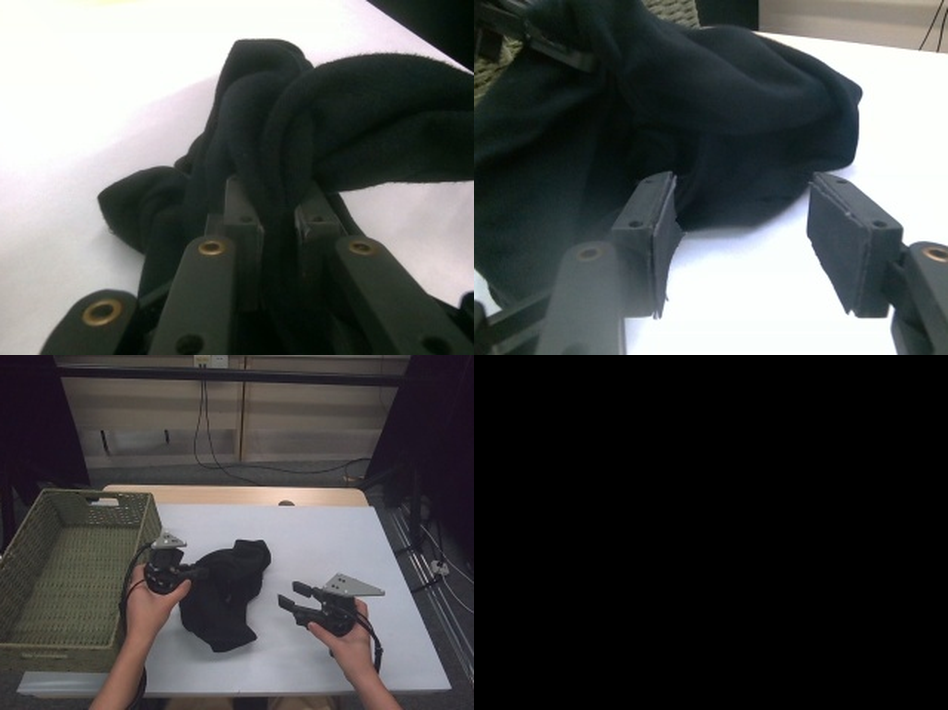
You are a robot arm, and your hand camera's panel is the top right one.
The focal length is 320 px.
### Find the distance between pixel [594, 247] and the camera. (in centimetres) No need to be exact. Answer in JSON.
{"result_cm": 7}

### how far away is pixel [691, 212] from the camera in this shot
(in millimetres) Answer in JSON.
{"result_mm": 232}

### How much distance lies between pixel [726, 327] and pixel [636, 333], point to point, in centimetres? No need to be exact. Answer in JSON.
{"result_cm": 5}

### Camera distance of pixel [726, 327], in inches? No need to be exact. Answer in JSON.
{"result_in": 7}

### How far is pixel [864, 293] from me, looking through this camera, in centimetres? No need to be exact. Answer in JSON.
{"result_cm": 7}

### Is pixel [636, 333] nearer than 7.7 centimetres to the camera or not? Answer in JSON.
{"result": false}

